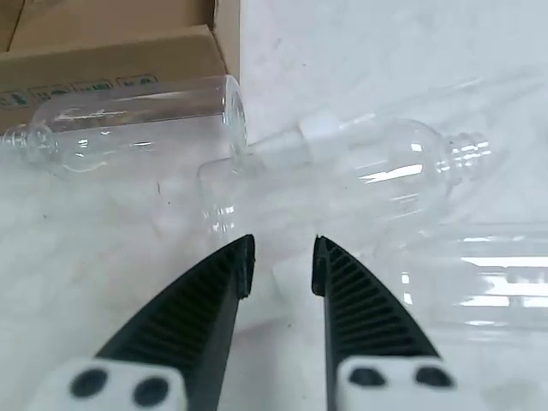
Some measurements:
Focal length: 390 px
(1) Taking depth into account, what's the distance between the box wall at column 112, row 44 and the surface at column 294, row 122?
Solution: approx 9.5 cm
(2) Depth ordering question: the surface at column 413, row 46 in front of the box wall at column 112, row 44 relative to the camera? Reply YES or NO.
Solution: NO.
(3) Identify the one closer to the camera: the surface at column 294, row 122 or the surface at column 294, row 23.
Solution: Going with the surface at column 294, row 122.
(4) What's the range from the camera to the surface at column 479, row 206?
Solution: Roughly 18.6 cm.
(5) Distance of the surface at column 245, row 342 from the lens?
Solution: That's 16.8 cm.
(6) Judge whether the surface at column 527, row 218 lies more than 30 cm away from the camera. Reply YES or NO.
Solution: NO.
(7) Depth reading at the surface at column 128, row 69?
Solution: Maybe 18.8 cm.
